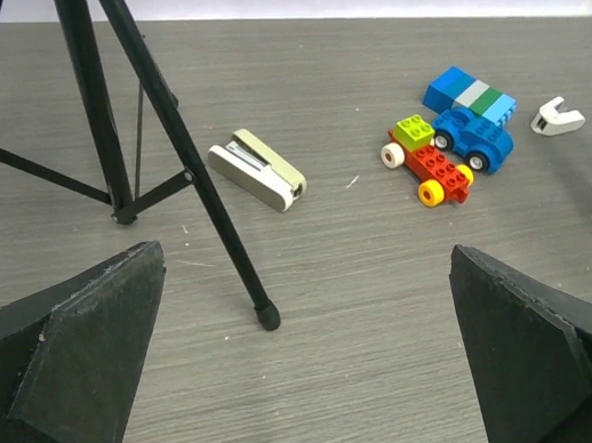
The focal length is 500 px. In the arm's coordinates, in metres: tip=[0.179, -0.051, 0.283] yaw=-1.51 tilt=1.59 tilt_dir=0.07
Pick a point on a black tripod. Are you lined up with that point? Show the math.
Black tripod: pixel (93, 88)
Where the gripper would land if lowered vertically: below the image
Error right in the image: about -0.140 m
Error up in the image: about 0.197 m
Image right, in the arm's axes = (cos(yaw), sin(yaw)) = (cos(-1.51), sin(-1.51)) = (0.061, -0.998)
Image up, in the arm's axes = (-sin(yaw), cos(yaw)) = (0.998, 0.061)
Move = error right * image right + error up * image up = -0.140 * (0.061, -0.998) + 0.197 * (0.998, 0.061) = (0.188, 0.152) m
Goal = tip + move = (0.179, -0.051) + (0.188, 0.152) = (0.367, 0.101) m
Distance to move = sqrt(0.188^2 + 0.152^2) = 0.242 m
Lined up (within 0.02 m)? 0.242 >= 0.02, so no
